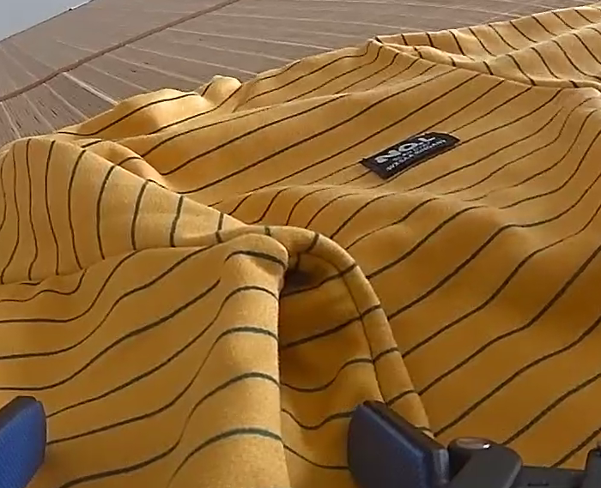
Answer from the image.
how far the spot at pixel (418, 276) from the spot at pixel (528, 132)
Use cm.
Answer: 9.5 cm
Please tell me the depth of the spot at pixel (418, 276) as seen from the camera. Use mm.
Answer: It's about 198 mm away.
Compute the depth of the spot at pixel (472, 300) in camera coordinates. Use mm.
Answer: It's 186 mm away.
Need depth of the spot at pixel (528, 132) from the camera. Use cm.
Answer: Looks like 24.9 cm.
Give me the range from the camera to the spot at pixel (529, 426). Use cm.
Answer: Approximately 14.7 cm.
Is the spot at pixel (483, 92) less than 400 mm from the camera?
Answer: Yes.
